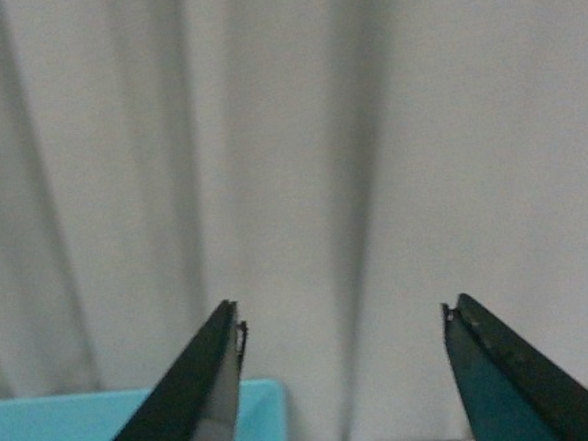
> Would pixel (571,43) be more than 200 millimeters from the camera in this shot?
Yes
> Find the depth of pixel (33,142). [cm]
32.1 centimeters
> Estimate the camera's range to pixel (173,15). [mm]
279 millimeters
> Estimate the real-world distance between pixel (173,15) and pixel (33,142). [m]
0.121 meters
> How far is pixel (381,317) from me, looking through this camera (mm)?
388 millimeters
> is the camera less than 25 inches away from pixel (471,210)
Yes
